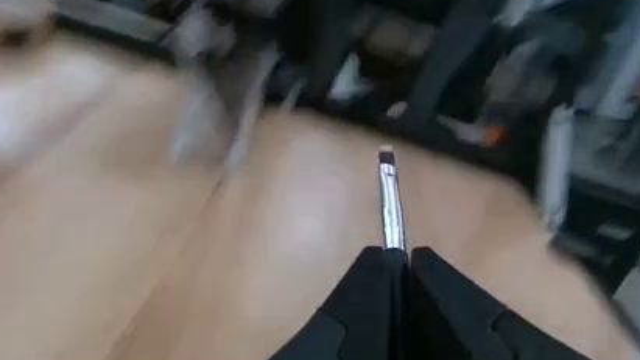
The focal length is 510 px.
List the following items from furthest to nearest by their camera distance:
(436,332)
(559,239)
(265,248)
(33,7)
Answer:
1. (33,7)
2. (559,239)
3. (265,248)
4. (436,332)

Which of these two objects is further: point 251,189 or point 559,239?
point 559,239

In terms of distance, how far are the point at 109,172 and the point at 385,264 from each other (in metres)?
0.30

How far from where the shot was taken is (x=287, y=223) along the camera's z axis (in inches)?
14.45

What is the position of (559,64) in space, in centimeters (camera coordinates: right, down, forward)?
(28.4, -13.6, 57.9)

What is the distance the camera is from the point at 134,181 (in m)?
0.35

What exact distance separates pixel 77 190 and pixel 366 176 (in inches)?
10.31

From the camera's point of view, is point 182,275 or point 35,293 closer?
point 35,293

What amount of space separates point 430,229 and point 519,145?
265 millimetres

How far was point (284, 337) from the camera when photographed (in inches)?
10.33

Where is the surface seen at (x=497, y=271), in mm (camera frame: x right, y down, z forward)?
(145, 75, 400)

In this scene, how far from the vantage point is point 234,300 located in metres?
0.28

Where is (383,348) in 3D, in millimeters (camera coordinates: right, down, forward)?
(8, 22, 65)

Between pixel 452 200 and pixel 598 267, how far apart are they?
0.505ft

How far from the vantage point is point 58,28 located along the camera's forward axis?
59.7 centimetres

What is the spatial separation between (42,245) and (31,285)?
0.03 metres

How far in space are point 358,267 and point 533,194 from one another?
1.875 feet

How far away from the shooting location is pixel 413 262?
0.313ft

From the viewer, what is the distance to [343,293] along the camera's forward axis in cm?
8.1

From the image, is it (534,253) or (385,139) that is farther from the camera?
(385,139)

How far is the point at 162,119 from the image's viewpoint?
465 millimetres

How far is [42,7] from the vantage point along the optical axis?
54.5cm

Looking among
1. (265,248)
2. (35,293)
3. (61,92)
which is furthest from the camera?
(61,92)
